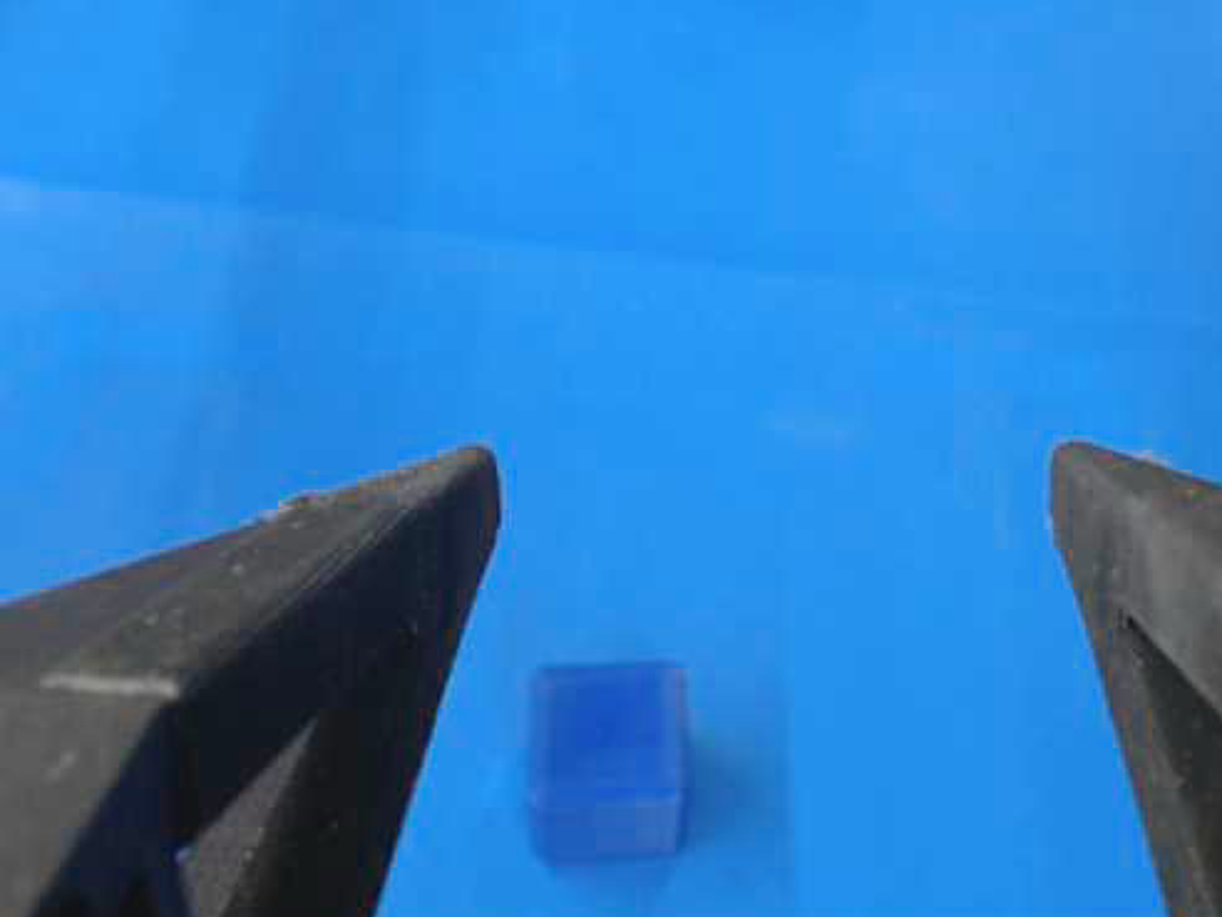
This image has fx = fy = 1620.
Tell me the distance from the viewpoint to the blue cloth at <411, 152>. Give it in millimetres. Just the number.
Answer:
566
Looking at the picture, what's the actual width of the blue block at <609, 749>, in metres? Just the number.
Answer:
0.038
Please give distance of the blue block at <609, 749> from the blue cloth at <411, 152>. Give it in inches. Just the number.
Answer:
10.1
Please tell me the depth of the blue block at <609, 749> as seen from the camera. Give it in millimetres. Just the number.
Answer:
398
